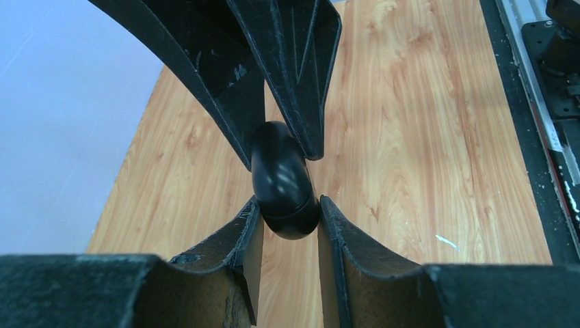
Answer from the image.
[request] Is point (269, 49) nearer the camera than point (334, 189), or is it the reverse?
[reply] point (269, 49)
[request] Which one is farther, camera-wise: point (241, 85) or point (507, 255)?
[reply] point (507, 255)
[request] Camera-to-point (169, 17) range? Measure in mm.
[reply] about 126 mm
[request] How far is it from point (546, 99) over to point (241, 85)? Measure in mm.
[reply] about 492 mm
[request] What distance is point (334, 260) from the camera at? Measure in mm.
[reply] about 81 mm
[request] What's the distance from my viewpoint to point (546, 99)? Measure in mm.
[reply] about 435 mm
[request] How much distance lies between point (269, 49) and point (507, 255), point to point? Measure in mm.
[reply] about 396 mm
